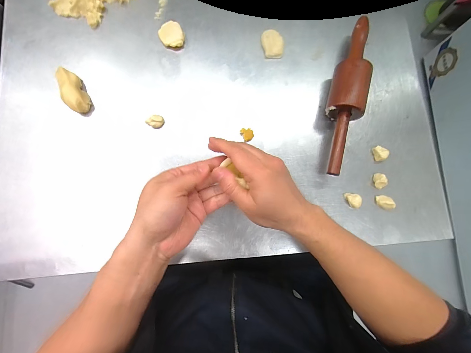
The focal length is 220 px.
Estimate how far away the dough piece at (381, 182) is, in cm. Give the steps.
Edges: (380, 172), (380, 189)
Real span ≈ 2.9 cm
Span in pixels = 189 - 172 = 17 px
Distance from the camera = focal length × real span / span in pixels = 220 × 2.9 / 17 = 37.5 cm
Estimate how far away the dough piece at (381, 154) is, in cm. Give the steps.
Edges: (371, 153), (389, 153)
Real span ≈ 3.2 cm
Span in pixels = 389 - 371 = 18 px
Distance from the camera = focal length × real span / span in pixels = 220 × 3.2 / 18 = 39.1 cm
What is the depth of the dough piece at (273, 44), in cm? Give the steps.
Edges: (272, 29), (272, 59)
Real span ≈ 5.8 cm
Span in pixels = 59 - 29 = 30 px
Distance from the camera = focal length × real span / span in pixels = 220 × 5.8 / 30 = 42.5 cm
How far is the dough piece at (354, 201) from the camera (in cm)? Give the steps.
Edges: (344, 198), (362, 198)
Real span ≈ 3.2 cm
Span in pixels = 362 - 344 = 18 px
Distance from the camera = focal length × real span / span in pixels = 220 × 3.2 / 18 = 39.1 cm
